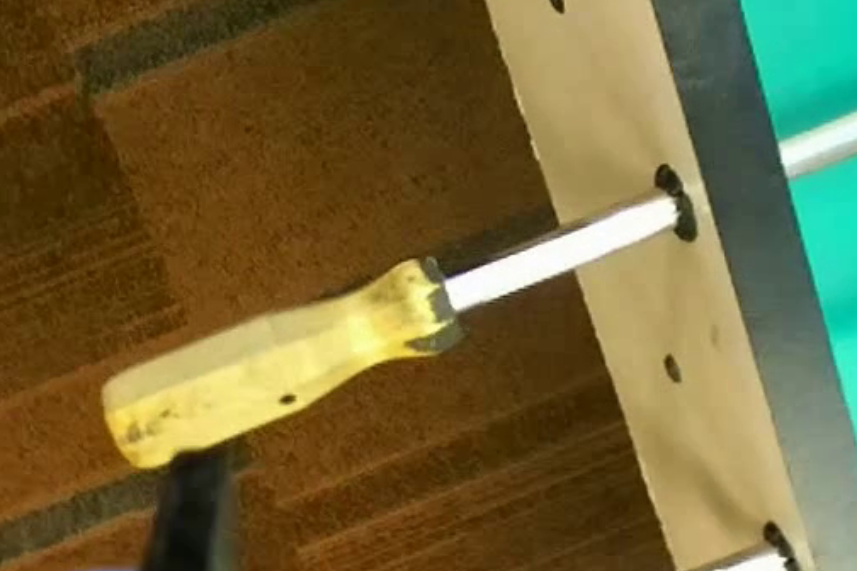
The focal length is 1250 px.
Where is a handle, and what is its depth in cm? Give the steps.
Pixel: (187, 400)
Edges: (110, 431), (446, 297)
Size in pixels = sqrt((446 - 110)^2 + (431 - 297)^2) = 362 px
Real size: about 11.7 cm
Depth = focal length * real size / size in pixels = 1250 * 11.7 / 362 = 40.4 cm
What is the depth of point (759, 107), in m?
0.440
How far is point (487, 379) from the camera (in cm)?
123.2
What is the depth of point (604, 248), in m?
0.461
